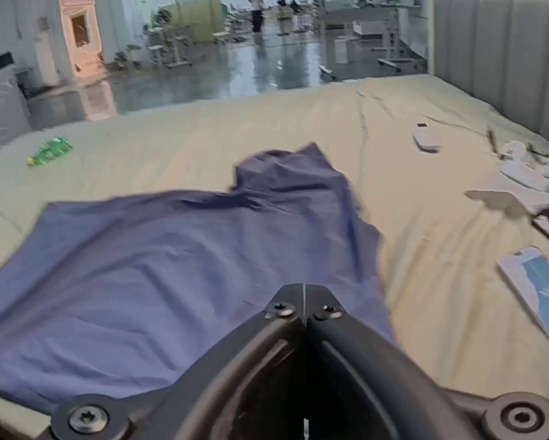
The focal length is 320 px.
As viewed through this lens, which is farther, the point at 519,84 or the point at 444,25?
the point at 444,25

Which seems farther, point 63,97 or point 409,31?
point 63,97

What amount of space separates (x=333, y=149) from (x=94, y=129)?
3.107 feet

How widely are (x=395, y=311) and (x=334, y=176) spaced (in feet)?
0.936

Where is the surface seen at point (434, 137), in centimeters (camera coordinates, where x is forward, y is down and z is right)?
(62.7, -17.5, 35.9)

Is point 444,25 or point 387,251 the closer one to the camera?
point 387,251

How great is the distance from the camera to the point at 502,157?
49.9cm

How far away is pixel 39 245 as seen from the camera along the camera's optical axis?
1.689 ft

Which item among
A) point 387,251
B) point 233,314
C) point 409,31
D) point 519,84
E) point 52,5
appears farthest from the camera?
point 52,5

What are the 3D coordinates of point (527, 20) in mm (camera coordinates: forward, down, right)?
(458, -430, 583)

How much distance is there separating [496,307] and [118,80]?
21.178 ft

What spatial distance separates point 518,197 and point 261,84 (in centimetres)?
332.8

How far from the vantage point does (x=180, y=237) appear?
0.501 meters

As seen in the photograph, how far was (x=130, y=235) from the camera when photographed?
51.8cm

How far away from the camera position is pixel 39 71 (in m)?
5.534

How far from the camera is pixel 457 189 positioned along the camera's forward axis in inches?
19.16

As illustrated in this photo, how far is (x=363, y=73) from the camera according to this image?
3101mm

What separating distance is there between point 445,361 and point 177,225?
1.440ft

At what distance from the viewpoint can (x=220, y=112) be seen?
0.996m

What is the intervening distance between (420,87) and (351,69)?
272.8cm

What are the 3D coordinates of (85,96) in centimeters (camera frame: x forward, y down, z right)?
(457.8, -193.9, -333.3)

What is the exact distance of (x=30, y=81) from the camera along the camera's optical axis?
559.3cm

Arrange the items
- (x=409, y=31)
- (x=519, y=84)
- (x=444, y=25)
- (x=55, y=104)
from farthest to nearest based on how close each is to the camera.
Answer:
1. (x=55, y=104)
2. (x=409, y=31)
3. (x=444, y=25)
4. (x=519, y=84)
